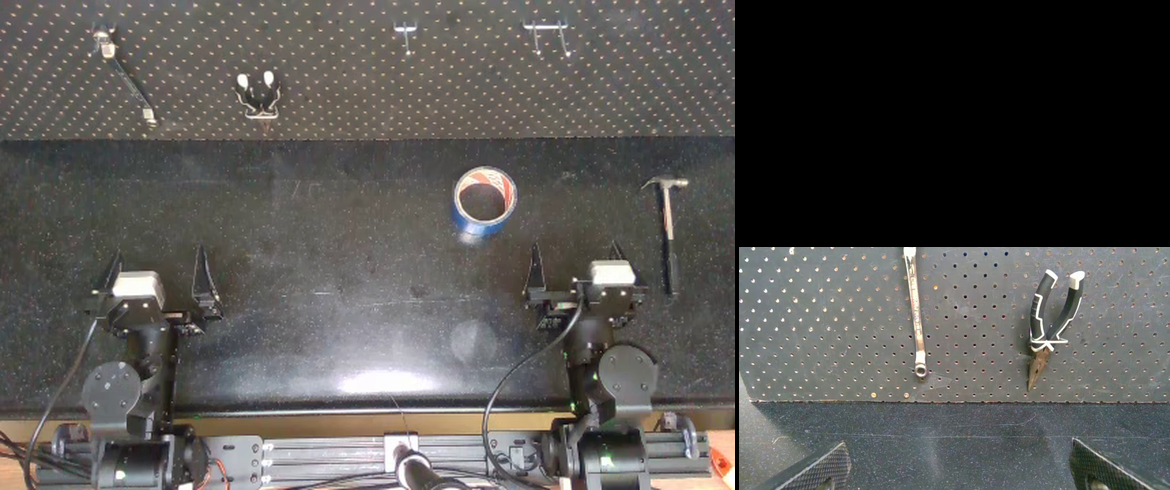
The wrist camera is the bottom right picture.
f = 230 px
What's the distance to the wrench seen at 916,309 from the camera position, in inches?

12.1 in

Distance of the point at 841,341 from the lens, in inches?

13.1 in

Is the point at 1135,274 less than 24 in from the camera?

yes

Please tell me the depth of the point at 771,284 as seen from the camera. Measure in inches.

12.2 in

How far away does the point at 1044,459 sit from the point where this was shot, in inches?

10.5 in

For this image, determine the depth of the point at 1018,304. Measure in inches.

12.1 in

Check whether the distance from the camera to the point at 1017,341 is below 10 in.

no

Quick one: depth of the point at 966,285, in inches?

11.8 in

